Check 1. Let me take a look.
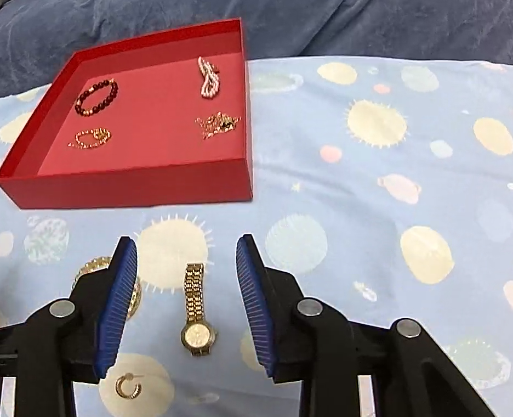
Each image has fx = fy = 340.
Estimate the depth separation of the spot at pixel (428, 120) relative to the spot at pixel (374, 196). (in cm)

4.3 centimeters

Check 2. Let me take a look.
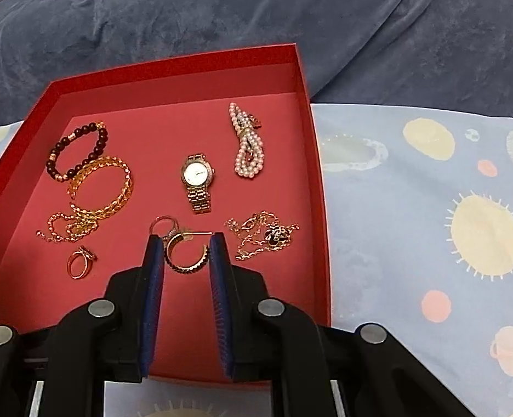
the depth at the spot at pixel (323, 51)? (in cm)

60.2 centimeters

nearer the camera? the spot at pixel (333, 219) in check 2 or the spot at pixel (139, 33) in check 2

The spot at pixel (333, 219) in check 2

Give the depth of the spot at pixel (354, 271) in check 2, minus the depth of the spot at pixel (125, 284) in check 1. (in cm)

9.6 centimeters

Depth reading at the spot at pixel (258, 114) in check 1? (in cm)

33.3 centimeters

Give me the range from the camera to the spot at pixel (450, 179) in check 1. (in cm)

26.5 centimeters

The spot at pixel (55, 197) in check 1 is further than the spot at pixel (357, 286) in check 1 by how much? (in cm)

3.9 centimeters

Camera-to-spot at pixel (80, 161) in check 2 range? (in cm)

26.8 centimeters

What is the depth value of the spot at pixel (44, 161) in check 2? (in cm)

26.7 centimeters

